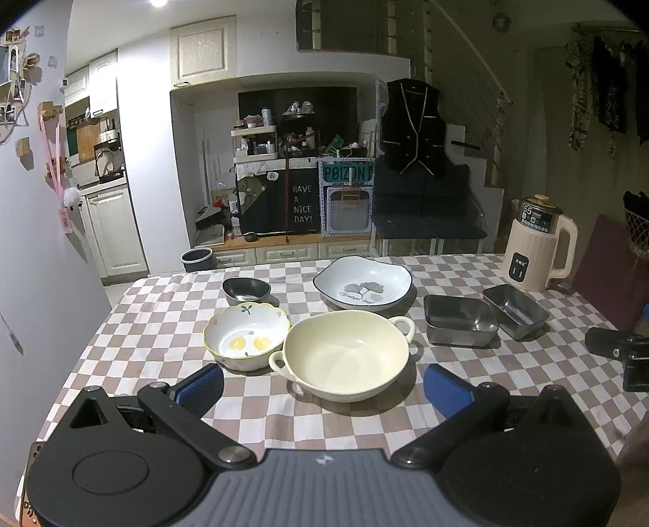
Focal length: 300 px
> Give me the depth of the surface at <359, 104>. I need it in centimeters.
212.6 centimeters.
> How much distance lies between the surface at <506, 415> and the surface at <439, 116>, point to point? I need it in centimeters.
230.0 centimeters.
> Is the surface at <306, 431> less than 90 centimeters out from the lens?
Yes.
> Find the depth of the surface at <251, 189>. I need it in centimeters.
210.6 centimeters.
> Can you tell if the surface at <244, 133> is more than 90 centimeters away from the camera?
Yes.
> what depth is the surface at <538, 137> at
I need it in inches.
82.1 inches.
